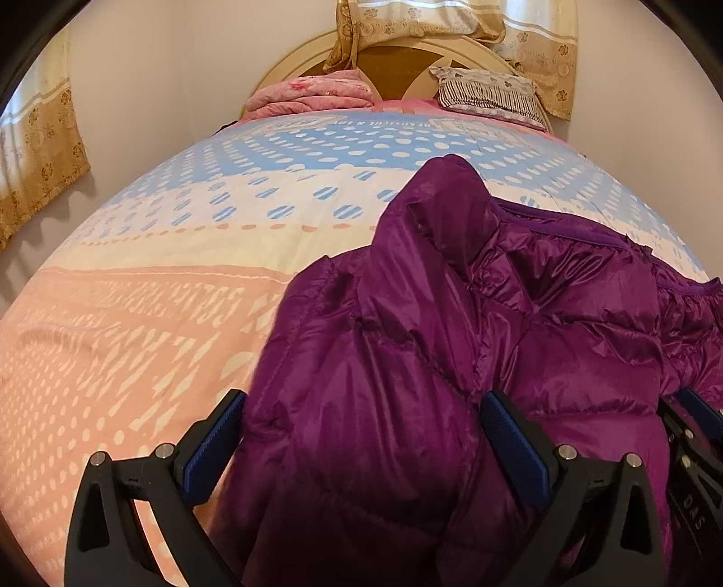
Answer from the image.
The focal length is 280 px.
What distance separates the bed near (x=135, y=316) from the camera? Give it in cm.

About 16.7 cm

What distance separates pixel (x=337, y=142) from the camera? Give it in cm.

About 46.0 cm

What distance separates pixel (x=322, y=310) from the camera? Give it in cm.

About 12.2 cm

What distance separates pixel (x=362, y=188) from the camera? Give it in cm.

About 29.2 cm

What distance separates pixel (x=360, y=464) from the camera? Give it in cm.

About 7.8 cm

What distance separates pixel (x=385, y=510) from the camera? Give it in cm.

About 7.1 cm

